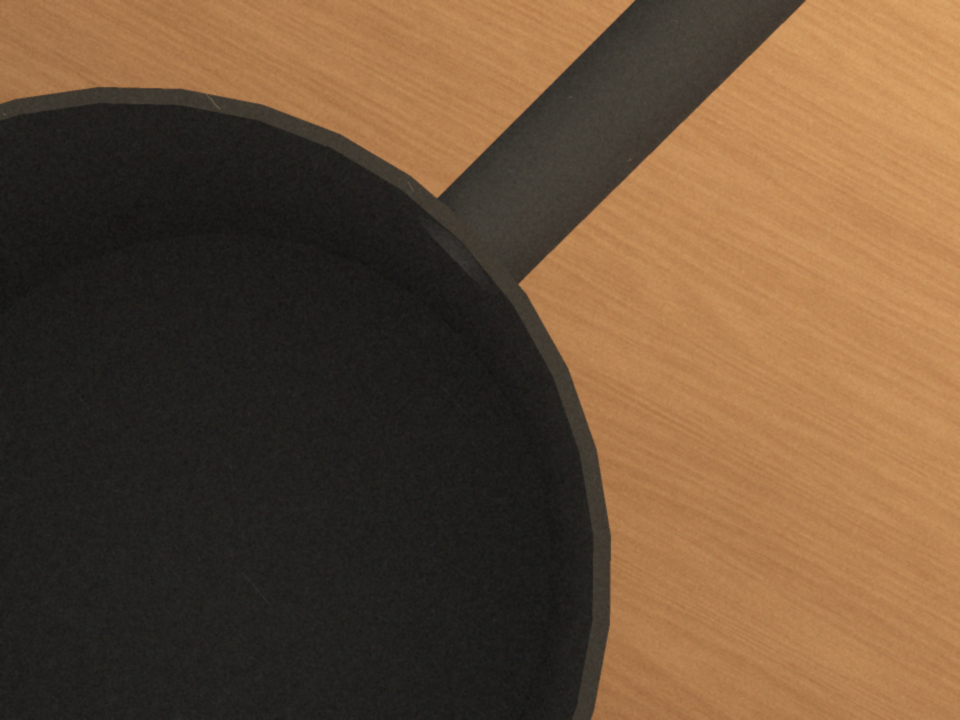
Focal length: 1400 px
The camera depth at point (309, 498) is thirty-three centimetres.
The direct distance between point (335, 281) and point (325, 633) works out to eight centimetres.
Along the camera's viewing axis, point (335, 281) is thirty-four centimetres out.
Point (378, 562) lies at a distance from point (309, 498) of about two centimetres.
